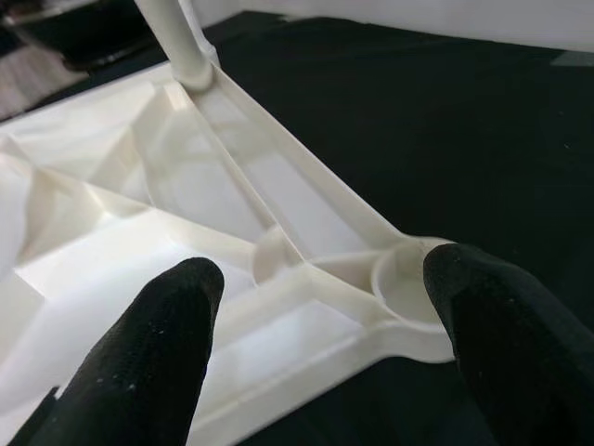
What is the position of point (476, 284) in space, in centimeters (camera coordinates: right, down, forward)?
(3.6, 1.3, 7.7)

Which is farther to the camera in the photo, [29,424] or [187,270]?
[187,270]

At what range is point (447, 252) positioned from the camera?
90 mm

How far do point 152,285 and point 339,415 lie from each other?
11.5 centimetres

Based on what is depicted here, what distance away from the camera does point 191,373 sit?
75 mm

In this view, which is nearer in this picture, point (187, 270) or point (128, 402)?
point (128, 402)

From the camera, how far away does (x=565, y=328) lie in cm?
6.1

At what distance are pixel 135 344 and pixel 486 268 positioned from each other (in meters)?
0.067

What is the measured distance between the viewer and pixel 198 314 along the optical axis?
0.081 meters

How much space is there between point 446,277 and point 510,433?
0.109 ft

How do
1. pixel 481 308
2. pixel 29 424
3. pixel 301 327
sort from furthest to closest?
pixel 301 327
pixel 481 308
pixel 29 424

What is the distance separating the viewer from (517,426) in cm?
6.5

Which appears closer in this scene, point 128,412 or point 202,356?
point 128,412

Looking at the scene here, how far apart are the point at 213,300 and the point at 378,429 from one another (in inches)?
4.02

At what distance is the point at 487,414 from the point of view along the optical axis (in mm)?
73

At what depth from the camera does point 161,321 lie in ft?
0.223

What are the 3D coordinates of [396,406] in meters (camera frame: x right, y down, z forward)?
(0.040, 0.076, 0.157)

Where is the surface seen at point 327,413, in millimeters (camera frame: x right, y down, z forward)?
(12, 81, 160)

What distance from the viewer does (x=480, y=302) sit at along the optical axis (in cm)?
7.5

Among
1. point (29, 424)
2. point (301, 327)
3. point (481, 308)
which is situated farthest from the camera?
point (301, 327)

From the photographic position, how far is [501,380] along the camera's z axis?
69 mm
